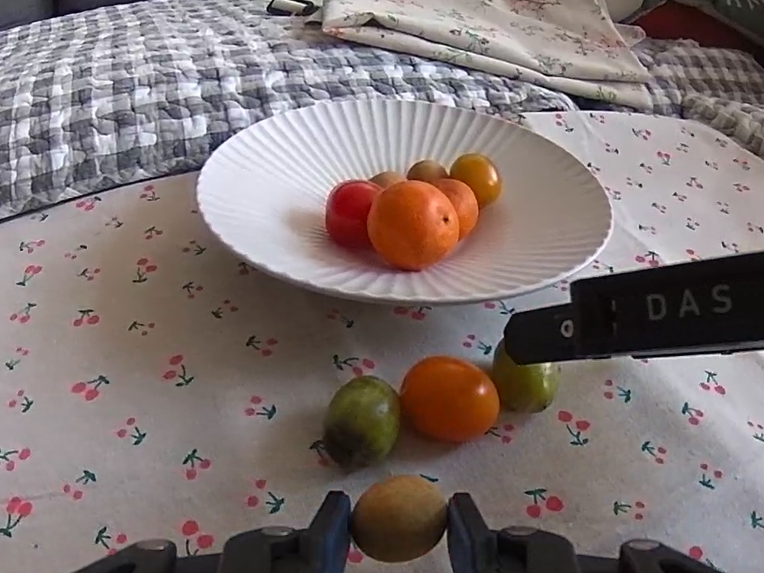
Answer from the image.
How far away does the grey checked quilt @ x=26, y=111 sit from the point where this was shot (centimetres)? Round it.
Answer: about 31 cm
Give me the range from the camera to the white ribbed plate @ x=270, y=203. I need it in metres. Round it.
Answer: about 0.28 m
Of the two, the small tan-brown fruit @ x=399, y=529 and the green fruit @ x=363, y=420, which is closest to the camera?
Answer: the small tan-brown fruit
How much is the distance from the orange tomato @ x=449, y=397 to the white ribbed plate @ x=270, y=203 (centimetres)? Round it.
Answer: about 15 cm
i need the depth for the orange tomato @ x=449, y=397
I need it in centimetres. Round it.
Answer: about 20 cm
